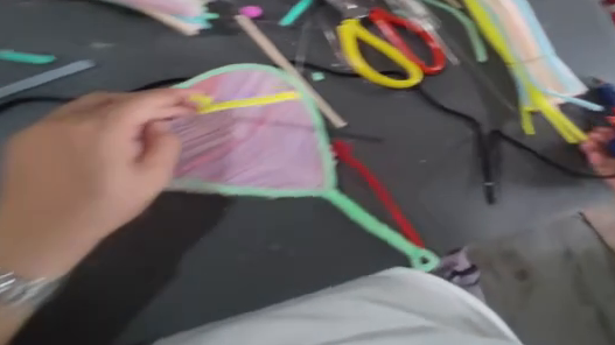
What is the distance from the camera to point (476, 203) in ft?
1.16

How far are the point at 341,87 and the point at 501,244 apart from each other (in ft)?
3.14

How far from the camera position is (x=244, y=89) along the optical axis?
0.33 metres

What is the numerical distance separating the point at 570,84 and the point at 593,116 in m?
0.06

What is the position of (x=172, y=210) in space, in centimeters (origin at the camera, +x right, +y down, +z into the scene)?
(-9.0, 3.0, 31.6)

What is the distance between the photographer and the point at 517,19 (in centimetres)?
33.4

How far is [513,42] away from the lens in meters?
0.34

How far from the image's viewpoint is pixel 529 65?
34.0 centimetres

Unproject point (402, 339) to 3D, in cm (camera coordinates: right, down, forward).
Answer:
(5.9, 12.5, 25.6)

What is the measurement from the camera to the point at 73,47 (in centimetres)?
35.8

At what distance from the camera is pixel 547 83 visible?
0.34 m

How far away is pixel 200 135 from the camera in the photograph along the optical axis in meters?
0.32

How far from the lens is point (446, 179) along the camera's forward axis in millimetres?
350

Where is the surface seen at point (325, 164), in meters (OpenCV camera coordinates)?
(0.016, -0.010, 0.330)

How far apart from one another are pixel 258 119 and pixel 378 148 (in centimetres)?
10.7
